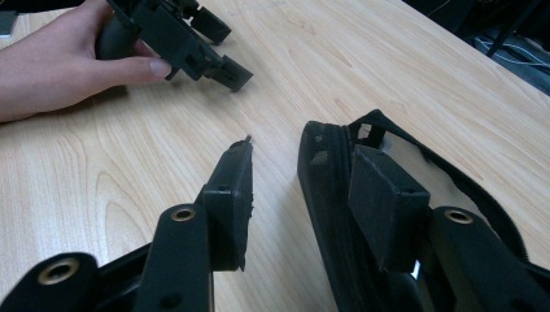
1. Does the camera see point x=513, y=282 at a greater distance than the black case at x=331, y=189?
No
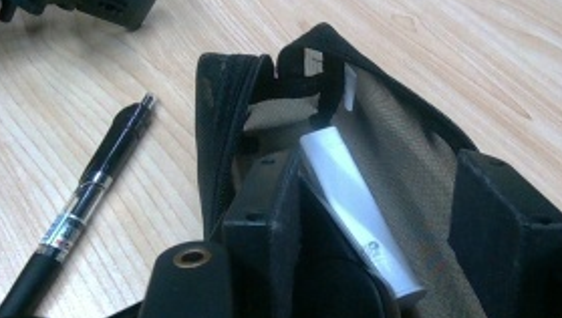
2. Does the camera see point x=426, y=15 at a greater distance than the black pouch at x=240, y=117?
Yes
